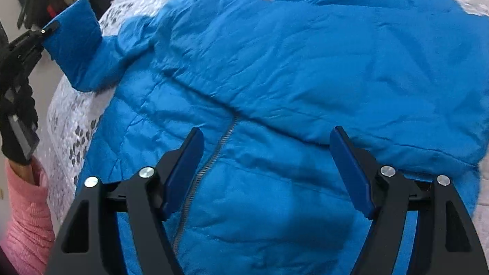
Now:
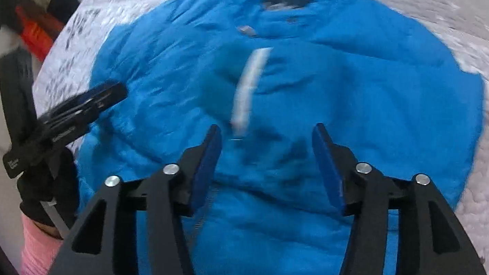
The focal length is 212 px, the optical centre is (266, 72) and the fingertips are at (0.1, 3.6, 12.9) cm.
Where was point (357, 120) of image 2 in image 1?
[370, 56]
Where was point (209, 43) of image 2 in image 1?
[233, 8]
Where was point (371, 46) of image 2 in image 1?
out of view
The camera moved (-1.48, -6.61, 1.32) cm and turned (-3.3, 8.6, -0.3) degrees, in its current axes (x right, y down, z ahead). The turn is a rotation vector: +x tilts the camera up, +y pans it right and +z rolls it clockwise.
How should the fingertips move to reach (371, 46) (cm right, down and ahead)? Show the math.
Match in image 1: out of view, so can't triangulate
Depth ~ 20.4 cm
Right of the camera ~ 11.2 cm
Down from the camera ~ -2.9 cm
From the fingertips = (right, down, depth) - fingertips = (11.2, -2.9, 20.4) - (0.1, 3.6, 12.9) = (11.1, -6.5, 7.5) cm
Between the fingers? no
